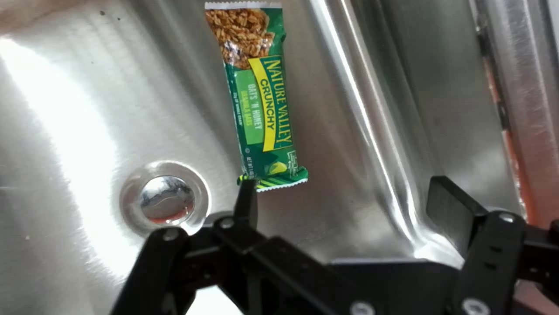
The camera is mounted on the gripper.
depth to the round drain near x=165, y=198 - 25.4 cm
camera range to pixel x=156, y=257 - 9.5 cm
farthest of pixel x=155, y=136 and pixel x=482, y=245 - Pixel x=155, y=136
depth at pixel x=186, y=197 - 25.7 cm
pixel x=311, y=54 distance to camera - 24.1 cm
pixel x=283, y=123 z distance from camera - 23.3 cm
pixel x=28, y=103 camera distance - 22.3 cm
